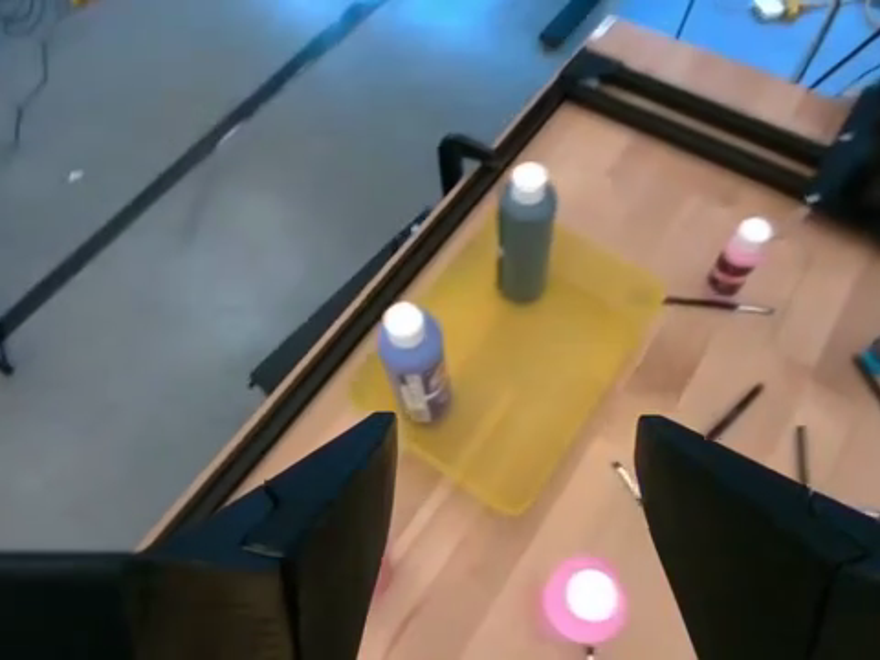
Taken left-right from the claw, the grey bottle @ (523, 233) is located 4.2 centimetres right.
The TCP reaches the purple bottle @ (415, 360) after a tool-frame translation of 4.4 centimetres left, 10.9 centimetres down and 30.4 centimetres forward.
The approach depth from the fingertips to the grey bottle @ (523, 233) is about 40.7 centimetres.
